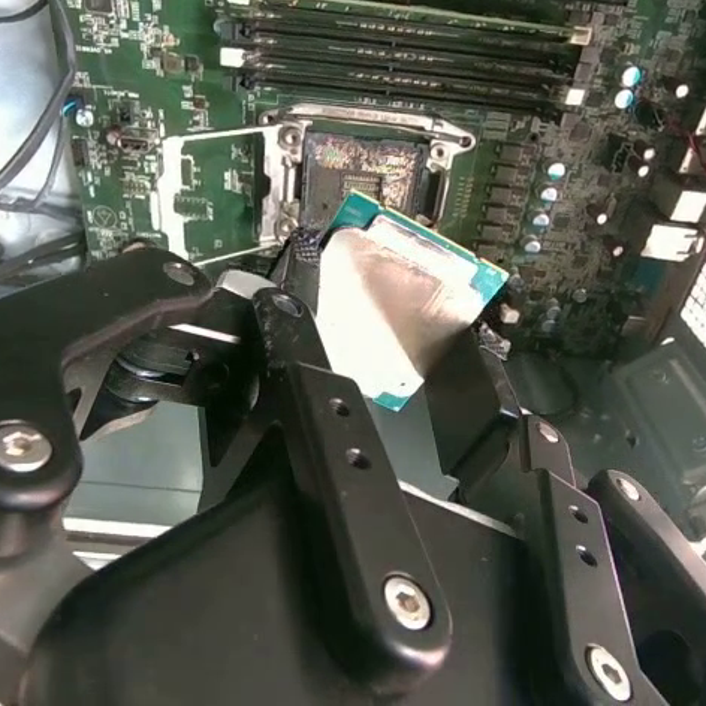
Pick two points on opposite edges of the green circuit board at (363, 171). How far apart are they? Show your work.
Actual size ≈ 27.7 cm
Endpoints: (78, 171), (640, 171)
Apparent size = 640 - 78 = 562 px
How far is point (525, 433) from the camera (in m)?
0.12
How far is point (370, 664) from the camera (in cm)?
5.7
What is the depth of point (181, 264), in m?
0.11
